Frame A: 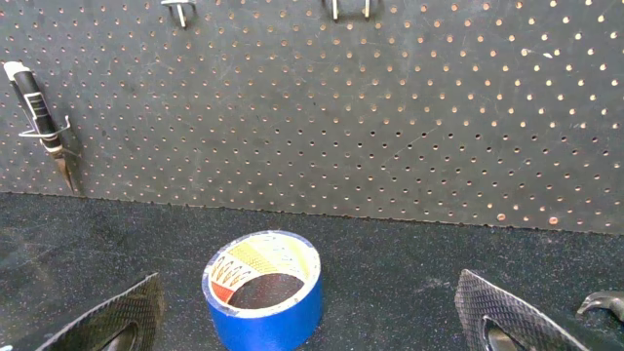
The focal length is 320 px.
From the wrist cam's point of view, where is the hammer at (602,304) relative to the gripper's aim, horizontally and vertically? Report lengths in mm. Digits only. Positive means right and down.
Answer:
+233, +136
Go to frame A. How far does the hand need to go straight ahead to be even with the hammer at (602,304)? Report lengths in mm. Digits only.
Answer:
108
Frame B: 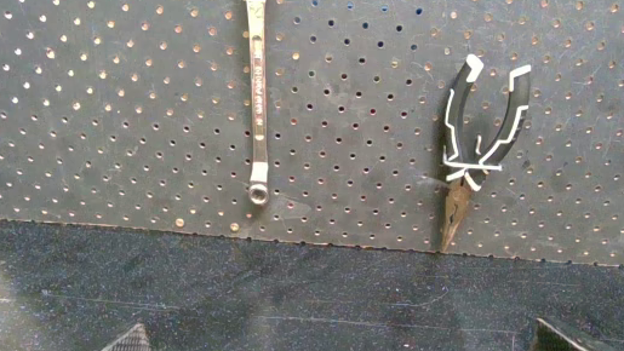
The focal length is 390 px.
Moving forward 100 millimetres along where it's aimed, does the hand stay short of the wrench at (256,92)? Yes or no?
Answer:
Yes
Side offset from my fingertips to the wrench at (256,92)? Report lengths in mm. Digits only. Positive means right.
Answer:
-74
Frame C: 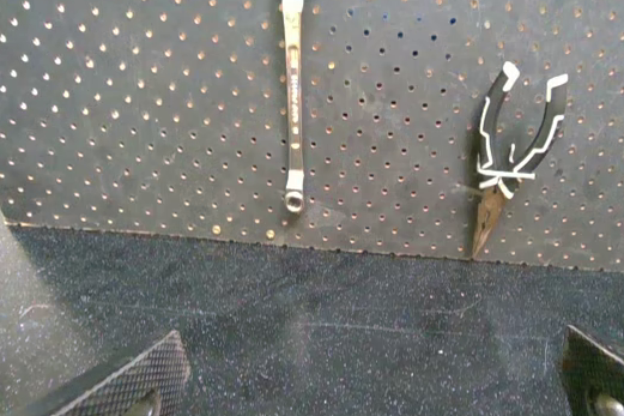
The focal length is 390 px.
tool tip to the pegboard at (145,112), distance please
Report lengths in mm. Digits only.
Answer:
317
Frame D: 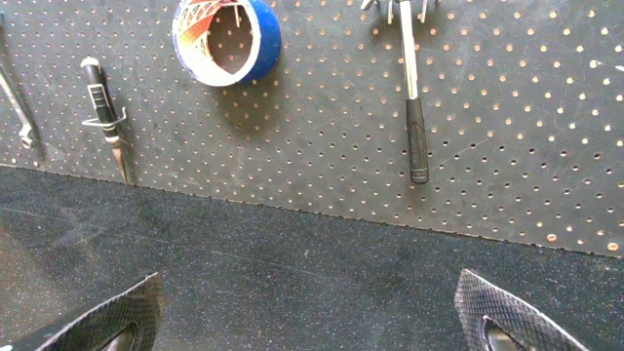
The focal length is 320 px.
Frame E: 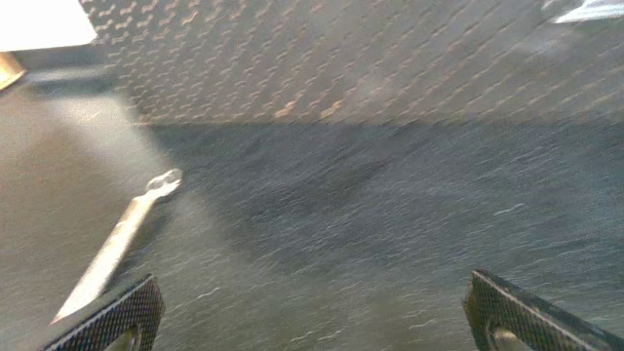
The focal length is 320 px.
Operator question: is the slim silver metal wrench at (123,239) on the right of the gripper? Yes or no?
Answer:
No
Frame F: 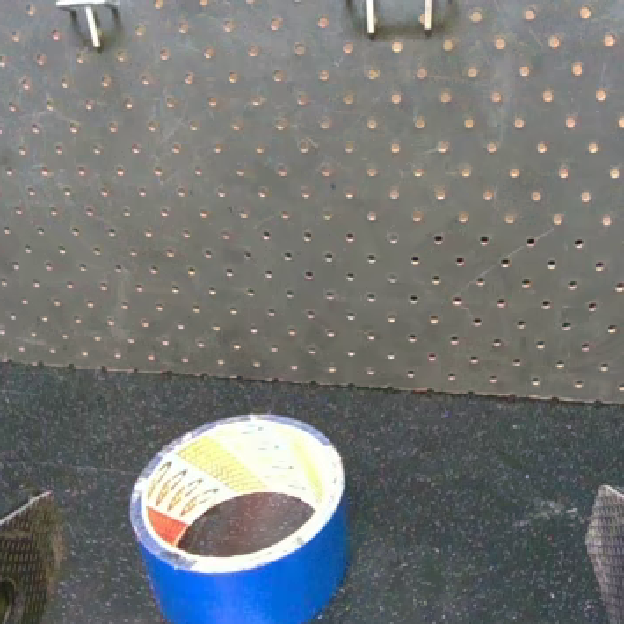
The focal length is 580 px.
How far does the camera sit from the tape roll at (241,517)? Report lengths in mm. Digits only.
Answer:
294
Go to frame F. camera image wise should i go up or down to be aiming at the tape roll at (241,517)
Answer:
down
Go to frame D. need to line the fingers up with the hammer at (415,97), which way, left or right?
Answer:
right
